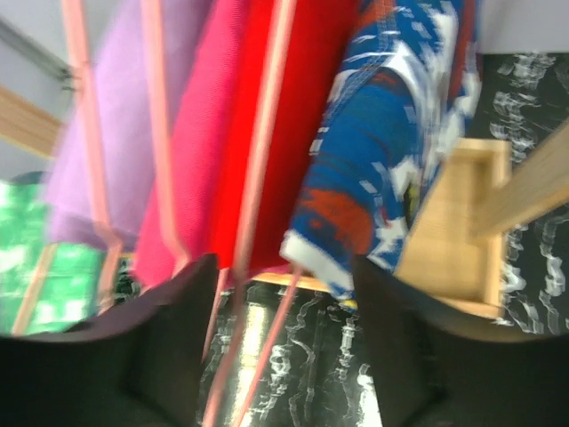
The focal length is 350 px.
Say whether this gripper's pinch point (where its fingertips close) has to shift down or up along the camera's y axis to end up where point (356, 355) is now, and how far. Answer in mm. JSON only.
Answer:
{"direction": "down", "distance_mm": 179}

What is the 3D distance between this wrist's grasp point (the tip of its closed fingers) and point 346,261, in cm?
5.6

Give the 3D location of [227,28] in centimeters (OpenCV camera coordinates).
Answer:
(-4.2, -13.0, 23.8)

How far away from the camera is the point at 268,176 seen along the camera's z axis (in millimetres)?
206

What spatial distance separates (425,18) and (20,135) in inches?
15.99

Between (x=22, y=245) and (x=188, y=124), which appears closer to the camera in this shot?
(x=188, y=124)

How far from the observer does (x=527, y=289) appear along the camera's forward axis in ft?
1.534

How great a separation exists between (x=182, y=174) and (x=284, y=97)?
82mm

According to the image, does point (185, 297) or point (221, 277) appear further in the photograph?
point (221, 277)

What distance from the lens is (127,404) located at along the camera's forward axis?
0.224 feet

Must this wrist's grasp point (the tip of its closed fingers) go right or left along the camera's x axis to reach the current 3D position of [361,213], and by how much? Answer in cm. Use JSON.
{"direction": "right", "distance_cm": 4.3}

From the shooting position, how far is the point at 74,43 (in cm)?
70.9

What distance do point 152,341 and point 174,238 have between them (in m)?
0.150

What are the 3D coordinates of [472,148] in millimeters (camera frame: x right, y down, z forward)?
(256, -96, 479)

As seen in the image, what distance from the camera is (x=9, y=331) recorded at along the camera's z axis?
1.941 feet

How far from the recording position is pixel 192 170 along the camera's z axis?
227 millimetres

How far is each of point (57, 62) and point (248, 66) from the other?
0.782m

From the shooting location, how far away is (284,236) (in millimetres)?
222

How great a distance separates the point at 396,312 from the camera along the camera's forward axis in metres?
0.092

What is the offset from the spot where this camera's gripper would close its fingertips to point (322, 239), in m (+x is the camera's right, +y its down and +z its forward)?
(0.020, -0.007, 0.038)

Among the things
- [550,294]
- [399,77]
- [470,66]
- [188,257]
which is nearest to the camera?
[399,77]

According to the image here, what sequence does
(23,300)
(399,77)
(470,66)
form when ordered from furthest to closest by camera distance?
(23,300) > (470,66) > (399,77)

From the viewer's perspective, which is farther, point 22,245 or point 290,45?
point 22,245

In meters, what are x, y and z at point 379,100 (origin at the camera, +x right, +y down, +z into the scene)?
(0.052, -0.067, 0.197)

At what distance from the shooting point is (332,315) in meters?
0.519

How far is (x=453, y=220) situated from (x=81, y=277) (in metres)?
0.596

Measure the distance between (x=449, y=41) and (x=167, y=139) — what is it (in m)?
0.199
